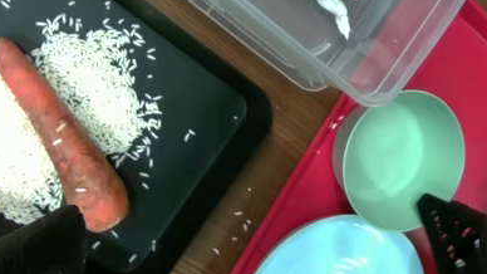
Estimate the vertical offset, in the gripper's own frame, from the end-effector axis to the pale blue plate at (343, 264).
down by 24.2 centimeters
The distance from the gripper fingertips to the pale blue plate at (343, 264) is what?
31.3 centimeters
